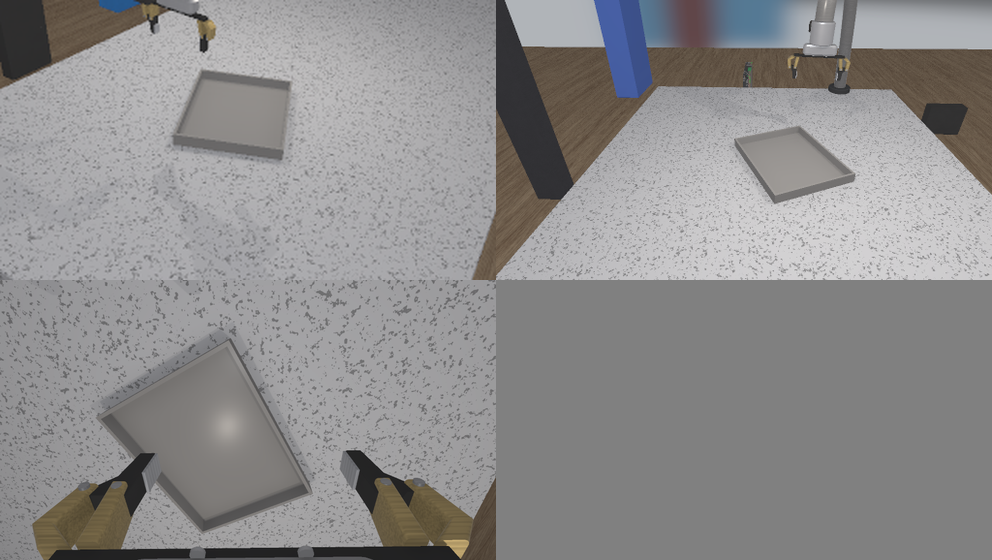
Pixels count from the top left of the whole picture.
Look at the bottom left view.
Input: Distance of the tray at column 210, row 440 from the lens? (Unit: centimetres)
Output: 36.1 cm or so.
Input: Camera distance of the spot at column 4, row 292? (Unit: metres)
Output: It's 0.278 m away.
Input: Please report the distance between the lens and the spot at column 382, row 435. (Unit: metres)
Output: Its depth is about 0.352 m.
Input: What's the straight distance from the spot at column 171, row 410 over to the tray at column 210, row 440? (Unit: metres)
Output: Roughly 0.078 m.
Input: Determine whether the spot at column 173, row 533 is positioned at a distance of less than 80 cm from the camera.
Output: Yes.
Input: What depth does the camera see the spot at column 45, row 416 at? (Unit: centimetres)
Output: Around 35.3 cm.
